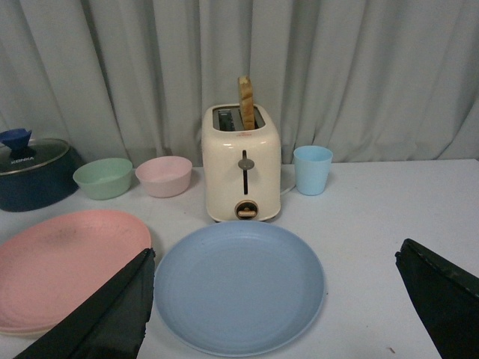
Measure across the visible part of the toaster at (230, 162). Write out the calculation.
Actual span ≈ 12.6 cm
Edges: (203, 163), (280, 161)
Span in the image = √((280 − 203)² + (163 − 161)²) = 77 px
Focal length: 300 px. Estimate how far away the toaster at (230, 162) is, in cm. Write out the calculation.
Depth = focal length × actual span / span in the image = 300 × 12.6 / 77 = 49.1 cm
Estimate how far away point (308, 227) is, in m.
0.53
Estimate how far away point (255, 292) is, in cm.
40.2
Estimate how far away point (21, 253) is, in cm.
46.5
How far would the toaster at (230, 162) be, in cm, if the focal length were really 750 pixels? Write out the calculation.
Depth = focal length × actual span / span in the image = 750 × 12.6 / 77 = 122.7 cm
